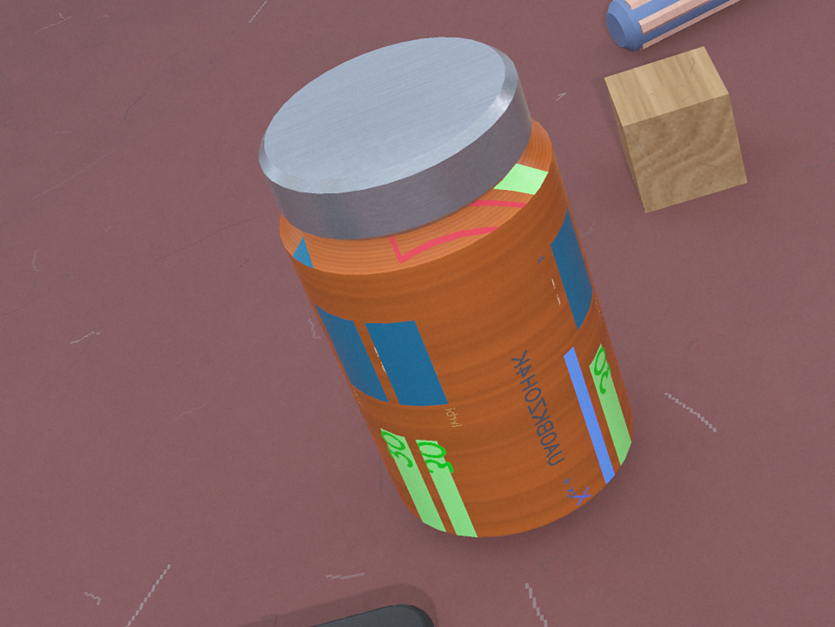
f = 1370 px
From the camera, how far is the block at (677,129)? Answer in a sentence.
It's 38.6 centimetres away.
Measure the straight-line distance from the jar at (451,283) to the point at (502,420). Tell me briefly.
Roughly 3.7 centimetres in a straight line.
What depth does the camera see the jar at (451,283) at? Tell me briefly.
26.9 centimetres or so.
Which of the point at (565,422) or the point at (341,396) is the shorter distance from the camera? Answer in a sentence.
The closer one is the point at (565,422).
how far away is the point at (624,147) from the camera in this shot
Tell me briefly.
Looks like 41.5 centimetres.
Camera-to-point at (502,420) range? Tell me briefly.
Approximately 29.1 centimetres.
